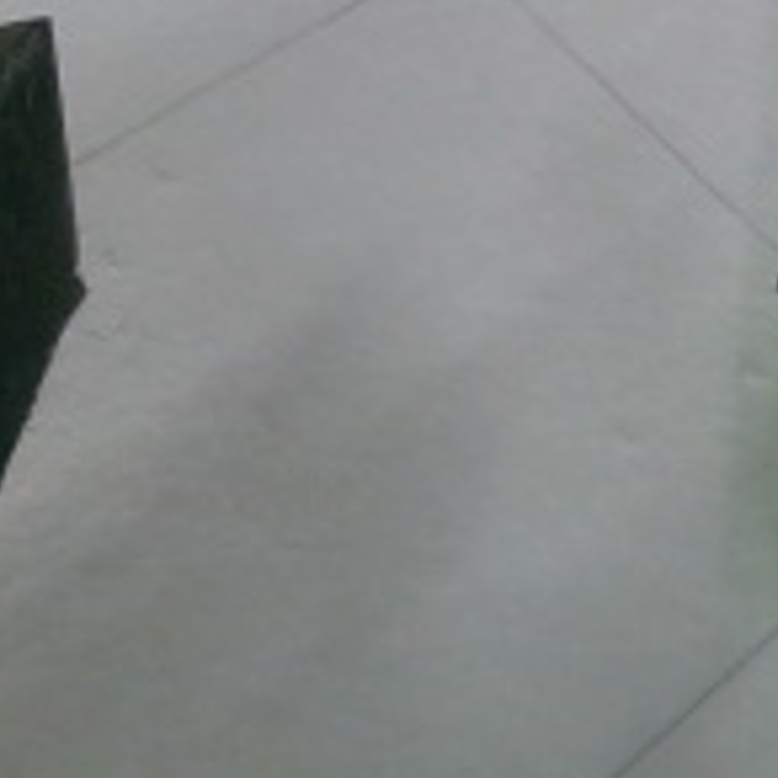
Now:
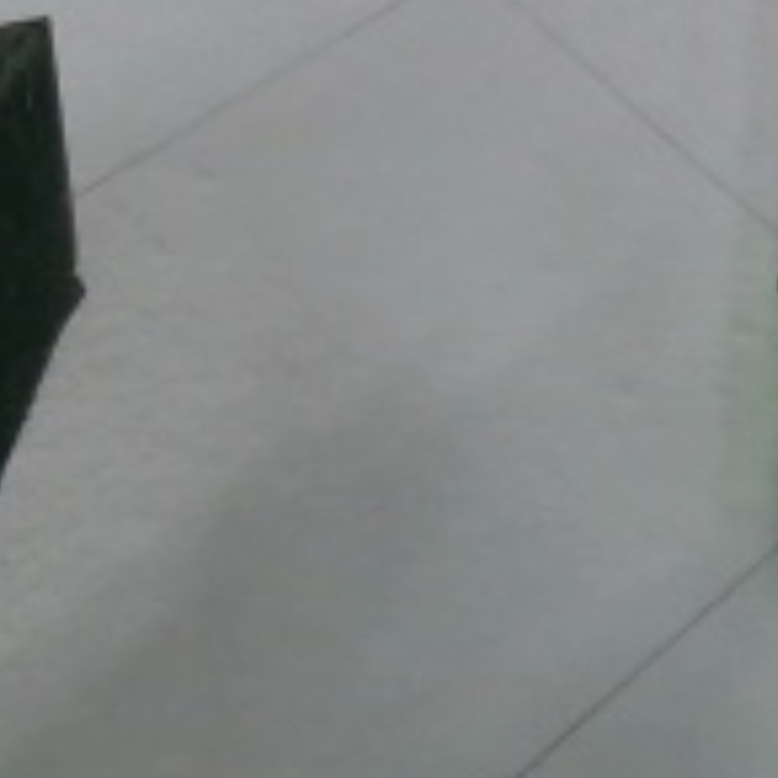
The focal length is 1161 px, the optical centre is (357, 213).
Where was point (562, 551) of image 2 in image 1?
[554, 618]
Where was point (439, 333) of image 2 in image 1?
[422, 365]
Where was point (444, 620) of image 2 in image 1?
[423, 695]
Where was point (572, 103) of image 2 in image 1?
[572, 109]
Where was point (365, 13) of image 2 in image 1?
out of view
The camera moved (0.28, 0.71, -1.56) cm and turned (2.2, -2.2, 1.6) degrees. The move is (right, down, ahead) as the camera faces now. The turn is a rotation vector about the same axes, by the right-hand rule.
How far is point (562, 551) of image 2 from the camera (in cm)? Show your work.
In image 1: (554, 618)
Lens distortion: small
With the camera's turn undone = (554, 618) rotated by (-2.2, 2.2, -1.6) degrees = (616, 666)
Disparity in y = 666 - 551 = 115 px
Pixels from centre = 666 - 213 = 453 px
Depth = (focal length · move down - pixels from centre · move ahead) / disparity = (1161 · 0.71 - 453 · (-1.56)) / 115 = (824.31 - (-706.68)) / 115 = 1530.99 / 115 = 13.3 cm
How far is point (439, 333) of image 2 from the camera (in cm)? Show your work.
In image 1: (422, 365)
Lens distortion: small
With the camera's turn undone = (422, 365) rotated by (-2.2, 2.2, -1.6) degrees = (472, 409)
Disparity in y = 409 - 333 = 76 px
Pixels from centre = 409 - 213 = 196 px
Depth = (focal length · move down - pixels from centre · move ahead) / disparity = (1161 · 0.71 - 196 · (-1.56)) / 76 = (824.31 - (-305.76)) / 76 = 1130.07 / 76 = 14.9 cm
